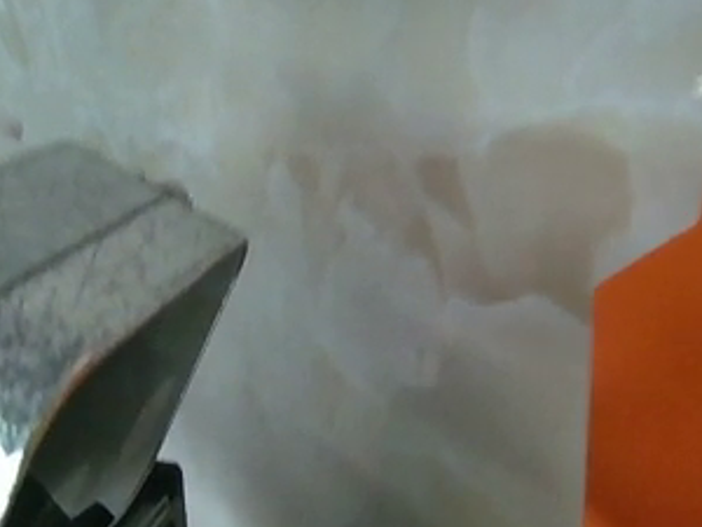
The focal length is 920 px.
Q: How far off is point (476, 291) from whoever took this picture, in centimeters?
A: 13.3
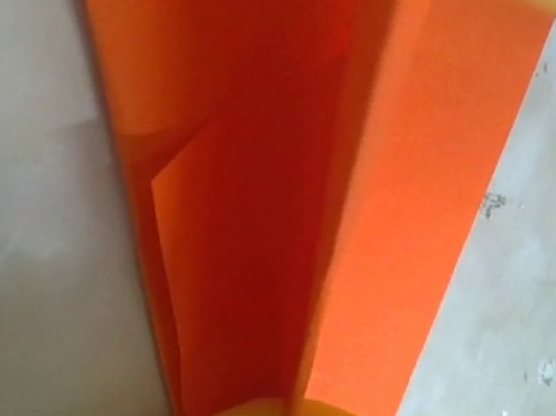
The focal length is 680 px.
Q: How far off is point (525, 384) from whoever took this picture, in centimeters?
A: 15.4
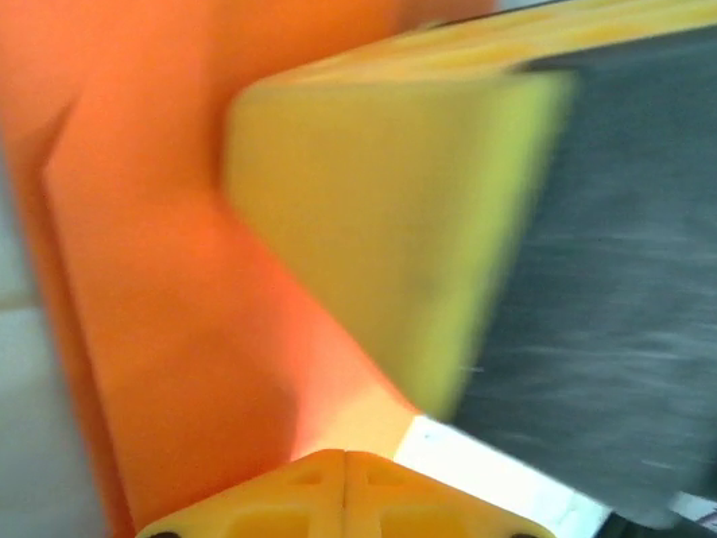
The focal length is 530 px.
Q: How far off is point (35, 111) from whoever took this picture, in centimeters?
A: 5.4
